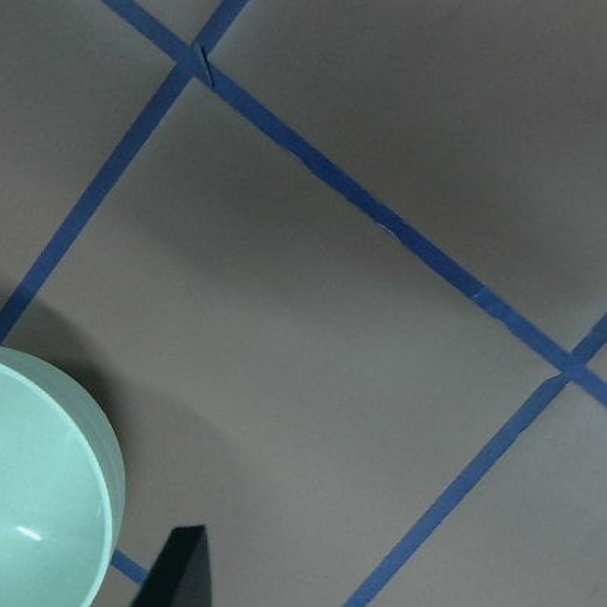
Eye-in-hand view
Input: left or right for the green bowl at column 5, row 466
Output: It's left for the green bowl.
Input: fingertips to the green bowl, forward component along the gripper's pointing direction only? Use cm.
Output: Estimated 18.5 cm.
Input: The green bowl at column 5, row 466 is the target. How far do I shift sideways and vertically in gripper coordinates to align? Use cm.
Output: It's 19.7 cm left and 5.3 cm down in the gripper's frame.
